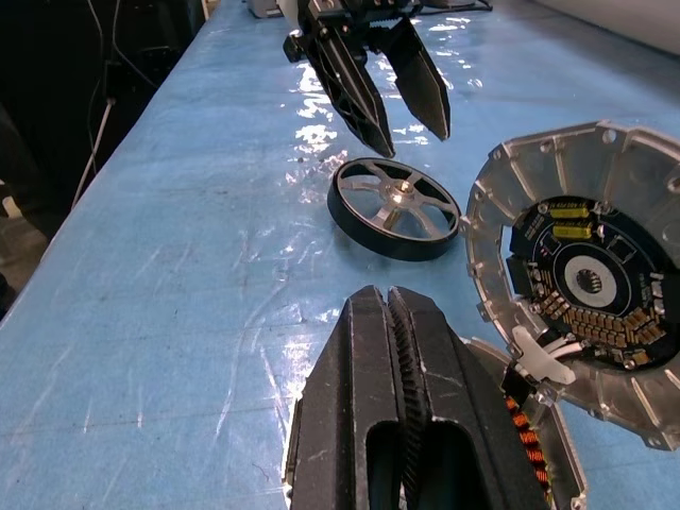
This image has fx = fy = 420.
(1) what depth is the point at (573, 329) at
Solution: About 13.1 cm
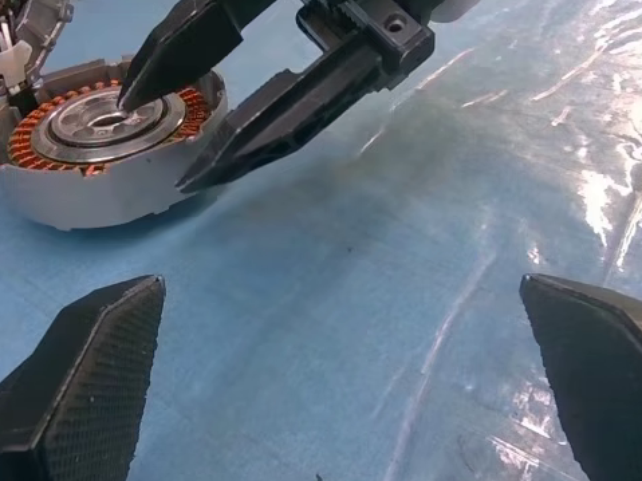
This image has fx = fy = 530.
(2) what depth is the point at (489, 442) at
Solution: About 13.2 cm
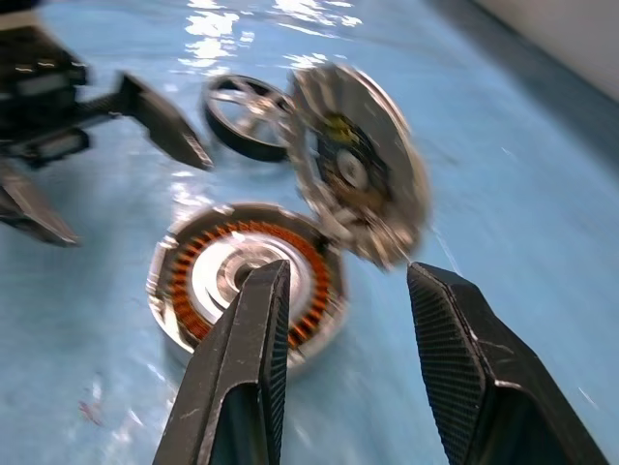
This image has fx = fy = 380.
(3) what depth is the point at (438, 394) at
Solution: About 8.0 cm
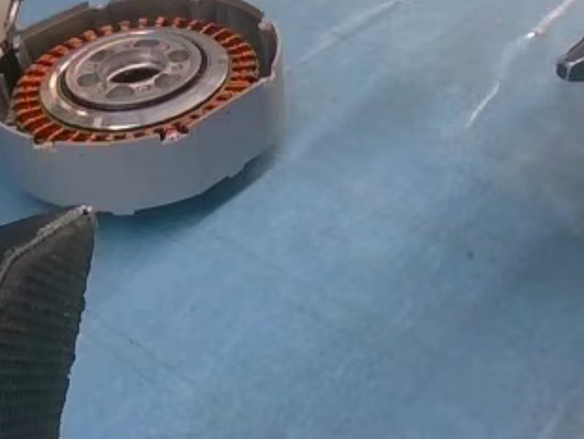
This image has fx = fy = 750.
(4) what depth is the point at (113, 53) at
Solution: About 23.7 cm
